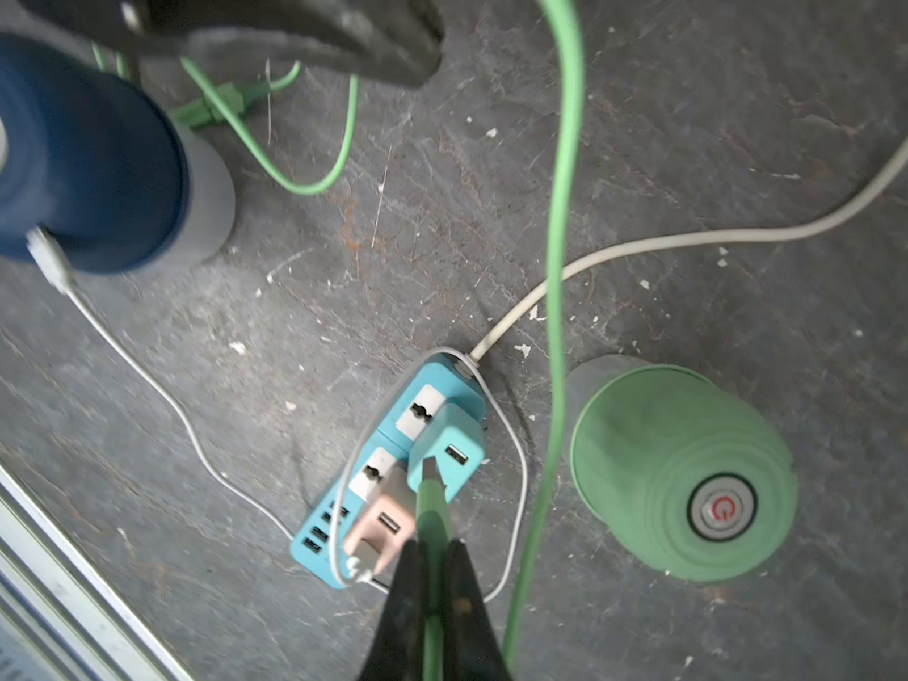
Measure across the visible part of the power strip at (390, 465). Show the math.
True size ≈ 16.0 cm
Edge pixels: (306, 568), (464, 377)
Size in the image = √((464 − 306)² + (568 − 377)²) = 248 px
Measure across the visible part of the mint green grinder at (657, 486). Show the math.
True size ≈ 7.7 cm
Edge pixels: (623, 543), (718, 389)
Size in the image = √((718 − 623)² + (543 − 389)²) = 181 px
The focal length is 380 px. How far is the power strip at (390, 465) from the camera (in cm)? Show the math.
Distance from the camera = focal length × true size ÷ size in the image = 380 × 16.0 ÷ 248 = 24.5 cm
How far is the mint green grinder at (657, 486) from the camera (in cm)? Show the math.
Distance from the camera = focal length × true size ÷ size in the image = 380 × 7.7 ÷ 181 = 16.2 cm
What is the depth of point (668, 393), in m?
0.179
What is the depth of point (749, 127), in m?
0.239
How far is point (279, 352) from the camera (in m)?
0.264
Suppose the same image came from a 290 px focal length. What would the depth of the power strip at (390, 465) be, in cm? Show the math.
Distance from the camera = focal length × true size ÷ size in the image = 290 × 16.0 ÷ 248 = 18.7 cm
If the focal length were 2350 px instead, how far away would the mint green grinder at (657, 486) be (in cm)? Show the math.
Distance from the camera = focal length × true size ÷ size in the image = 2350 × 7.7 ÷ 181 = 100.0 cm
